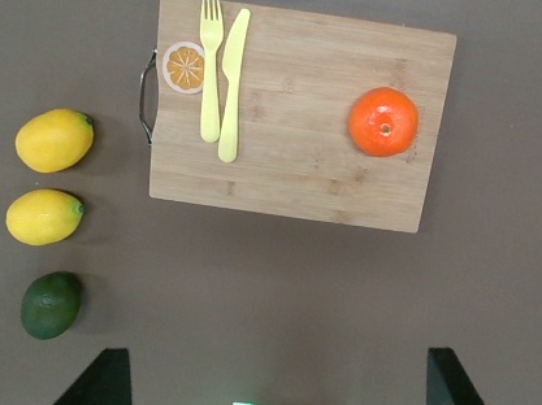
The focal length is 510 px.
> Is the orange located at (x=384, y=114) within a radius of 20 centimeters around the gripper fingertips? (Y/N)
N
> Determine, in the wrist camera frame, whether the TCP must shift up or down to point straight at the bamboo cutting board located at (x=309, y=65).
up
> The bamboo cutting board located at (x=309, y=65): how far in front of the fingers, along the direction the hand points? Answer in cm.
41.4
> The bamboo cutting board located at (x=309, y=65), left or right of the fingertips, and how much? Answer in cm. Use signs: + is left.
-0.7
